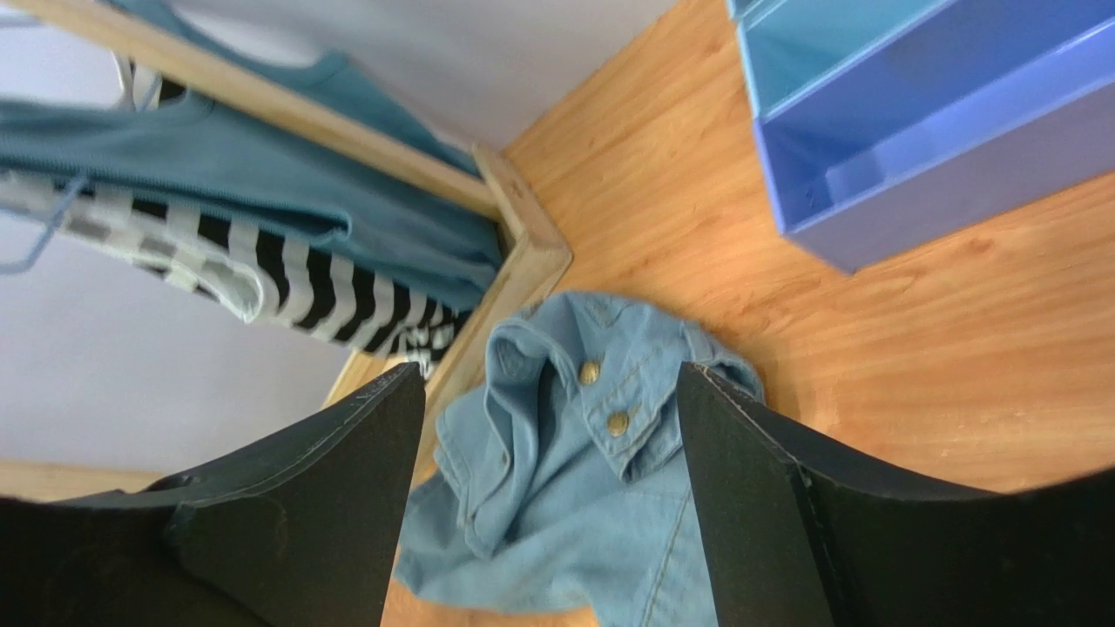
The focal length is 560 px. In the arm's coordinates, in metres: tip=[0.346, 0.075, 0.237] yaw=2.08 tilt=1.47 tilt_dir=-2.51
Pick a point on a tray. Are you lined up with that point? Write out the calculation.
Tray: at (916, 144)
Going straight down, the gripper lands at: (899, 492)
Gap right in the picture ≈ 0.067 m
Gap up in the picture ≈ 0.175 m
Picture right, in the arm's axes = (cos(yaw), sin(yaw)) = (cos(2.08), sin(2.08)) = (-0.487, 0.873)
Picture up, in the arm's axes = (-sin(yaw), cos(yaw)) = (-0.873, -0.487)
Move = gap right × picture right + gap up × picture up = 0.067 × (-0.487, 0.873) + 0.175 × (-0.873, -0.487) = (-0.185, -0.027) m
Target = tip + move = (0.346, 0.075) + (-0.185, -0.027) = (0.161, 0.048) m
Distance to move = √((-0.185)² + (-0.027)²) = 0.187 m
Lined up (within 0.02 m)? 0.187 ≥ 0.02, so no
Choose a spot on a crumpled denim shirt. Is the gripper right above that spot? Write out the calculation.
Crumpled denim shirt: at (576, 483)
Going straight down, the gripper lands at: (899, 492)
Gap right in the picture ≈ -0.215 m
Gap up in the picture ≈ 0.041 m
Picture right, in the arm's axes = (cos(yaw), sin(yaw)) = (cos(2.08), sin(2.08)) = (-0.487, 0.873)
Picture up, in the arm's axes = (-sin(yaw), cos(yaw)) = (-0.873, -0.487)
Move = gap right × picture right + gap up × picture up = -0.215 × (-0.487, 0.873) + 0.041 × (-0.873, -0.487) = (0.069, -0.208) m
Target = tip + move = (0.346, 0.075) + (0.069, -0.208) = (0.415, -0.133) m
Distance to move = √(0.069² + (-0.208)²) = 0.219 m
Lined up (within 0.02 m)? 0.219 ≥ 0.02, so no
